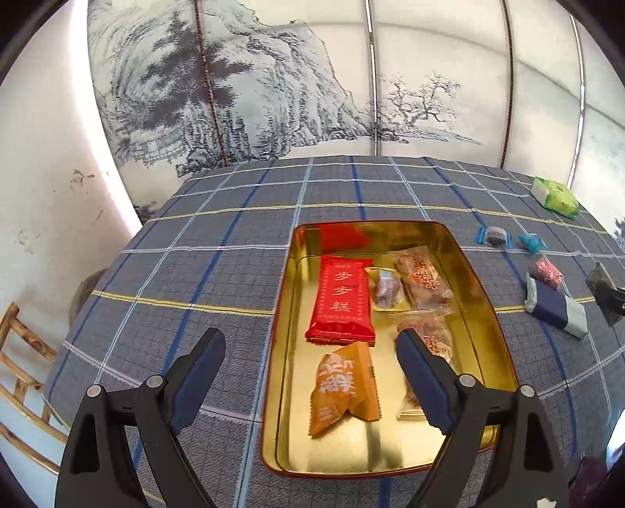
Point (420, 120) has a depth from the camera of 60.0 cm.
The scene depth at point (177, 168) is 71.6 cm.
In this image, the depth of point (375, 451) is roughly 13.3 cm.
From the lens, point (399, 93) is about 55.4 cm away.
Point (432, 417) sits 6.5 cm from the camera.
The camera is separated from point (343, 162) by 55.5 cm.
The estimated depth of point (159, 351) from the camera is 21.0 cm.
